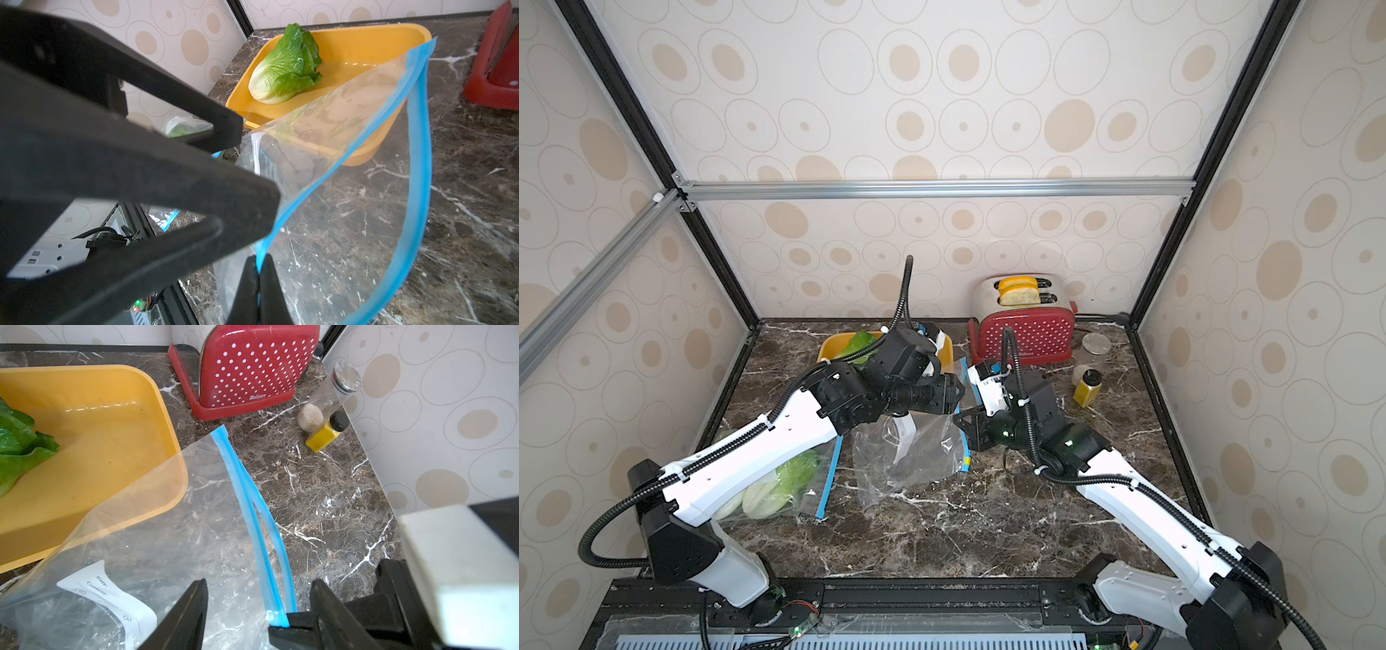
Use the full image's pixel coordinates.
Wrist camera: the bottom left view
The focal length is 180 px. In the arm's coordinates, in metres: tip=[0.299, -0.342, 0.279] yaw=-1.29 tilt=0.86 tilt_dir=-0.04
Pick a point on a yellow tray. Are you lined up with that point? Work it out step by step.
Yellow tray: at (112, 395)
Going straight down, the gripper lands at: (206, 565)
Error right in the picture ~ -0.195 m
Error up in the picture ~ 0.275 m
Picture right, in the arm's axes = (cos(yaw), sin(yaw)) = (cos(-1.29), sin(-1.29)) = (0.277, -0.961)
Picture up, in the arm's axes = (-sin(yaw), cos(yaw)) = (0.961, 0.277)
Move = error right * picture right + error up * picture up = -0.195 * (0.277, -0.961) + 0.275 * (0.961, 0.277) = (0.210, 0.264) m
New position = tip + move = (0.299, -0.342) + (0.210, 0.264) = (0.509, -0.078) m
Length of the move = sqrt(0.210**2 + 0.264**2) = 0.337 m
Lined up (within 0.02 m)? 0.337 >= 0.02, so no
